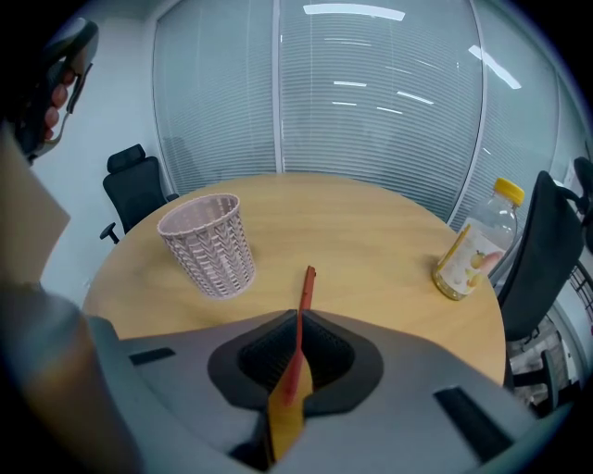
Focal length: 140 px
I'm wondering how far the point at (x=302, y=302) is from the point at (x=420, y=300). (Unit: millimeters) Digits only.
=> 154
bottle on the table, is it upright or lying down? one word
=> Upright
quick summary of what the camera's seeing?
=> A round light-wood table with a woven-look basket and a plastic bottle on it, office chairs around it and glass partitions with blinds behind.
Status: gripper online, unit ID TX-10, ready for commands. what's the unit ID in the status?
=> The unit ID is TX-10.
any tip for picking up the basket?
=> Pinch the rim gently.
